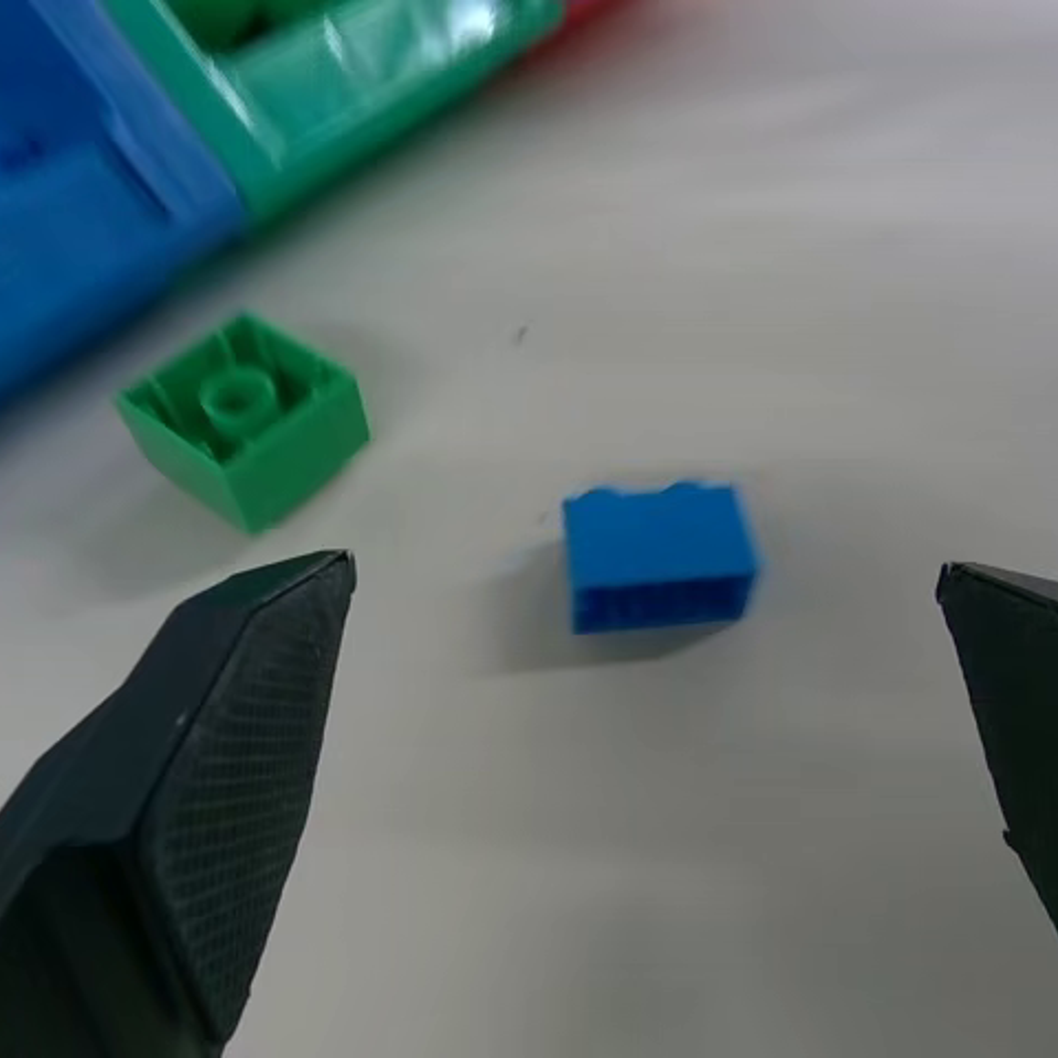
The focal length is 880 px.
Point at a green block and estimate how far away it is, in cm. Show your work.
Pixel: (247, 419)
Opposite edges: (168, 478), (337, 365)
Size in pixels = sqrt((337 - 168)**2 + (478 - 365)**2) = 203 px
Physical size ~ 4.2 cm
Depth = focal length * physical size / size in pixels = 880 * 4.2 / 203 = 18.2 cm
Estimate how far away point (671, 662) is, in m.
0.15
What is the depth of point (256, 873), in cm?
7.2
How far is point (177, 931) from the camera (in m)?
0.06
